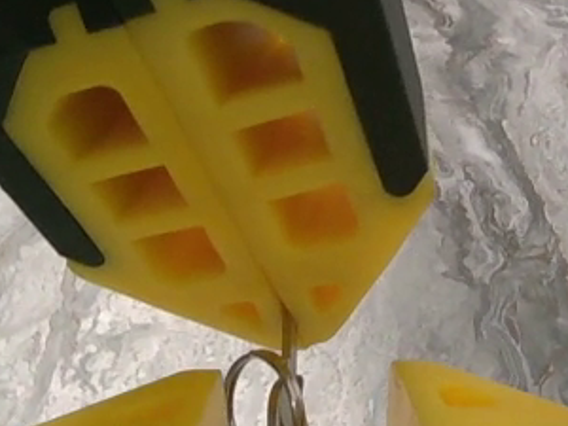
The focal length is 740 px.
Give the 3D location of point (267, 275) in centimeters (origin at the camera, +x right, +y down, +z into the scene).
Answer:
(-0.2, 0.8, 10.5)

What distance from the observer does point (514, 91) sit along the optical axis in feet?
1.631

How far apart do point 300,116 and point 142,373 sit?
258mm

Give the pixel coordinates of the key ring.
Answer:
(266, 423)

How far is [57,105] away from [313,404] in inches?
10.11

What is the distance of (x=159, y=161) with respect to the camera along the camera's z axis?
0.091 m

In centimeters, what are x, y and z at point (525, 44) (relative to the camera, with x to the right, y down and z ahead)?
(18.3, -12.7, 54.4)

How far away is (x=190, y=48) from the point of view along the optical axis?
0.256 feet

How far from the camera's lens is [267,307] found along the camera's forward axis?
111 millimetres

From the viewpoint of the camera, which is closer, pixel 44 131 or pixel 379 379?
pixel 44 131

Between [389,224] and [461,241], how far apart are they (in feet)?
1.014

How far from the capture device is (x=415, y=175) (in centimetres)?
9.0

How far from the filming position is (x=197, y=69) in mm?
80

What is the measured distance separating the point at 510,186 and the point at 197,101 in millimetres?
372

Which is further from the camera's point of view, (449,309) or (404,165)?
(449,309)

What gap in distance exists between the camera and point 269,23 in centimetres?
7.5

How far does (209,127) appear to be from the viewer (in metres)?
0.086

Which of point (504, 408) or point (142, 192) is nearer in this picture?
point (504, 408)
